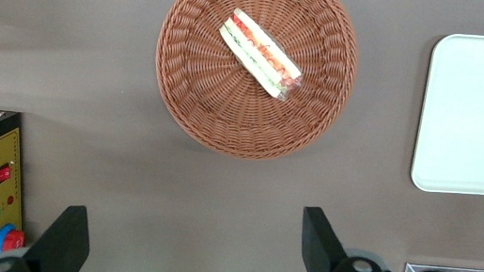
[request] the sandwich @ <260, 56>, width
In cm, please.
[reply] 5.2cm
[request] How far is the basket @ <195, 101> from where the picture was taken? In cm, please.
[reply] 58.3cm
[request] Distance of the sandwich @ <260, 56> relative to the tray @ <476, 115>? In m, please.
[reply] 0.391m
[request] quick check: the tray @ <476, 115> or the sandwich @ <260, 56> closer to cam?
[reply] the sandwich
